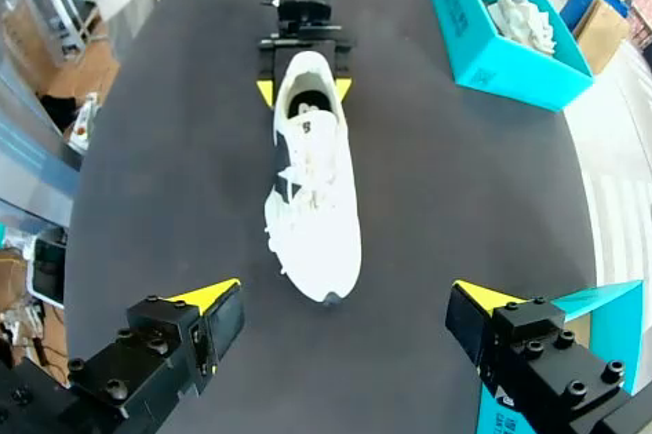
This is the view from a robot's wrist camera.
The width of the shoe at (x=310, y=212) is 8.8 centimeters.
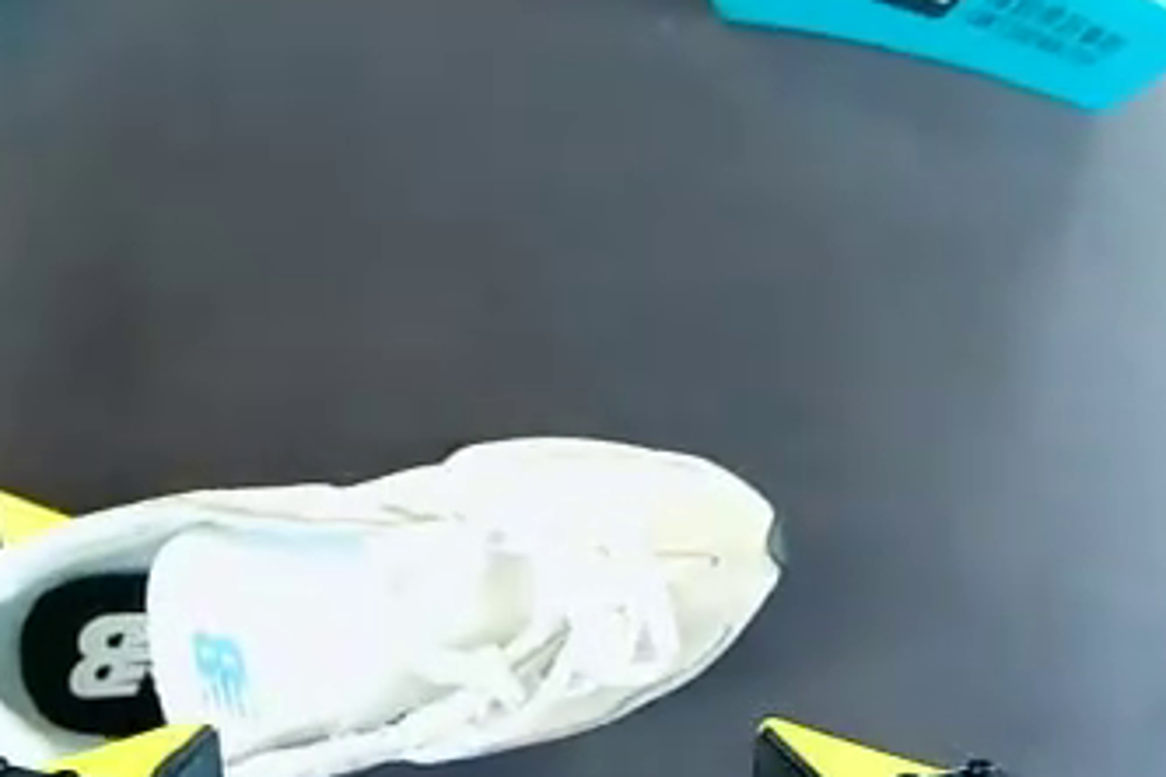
The width of the white tongue at (x=288, y=635) is 5.2 centimeters.
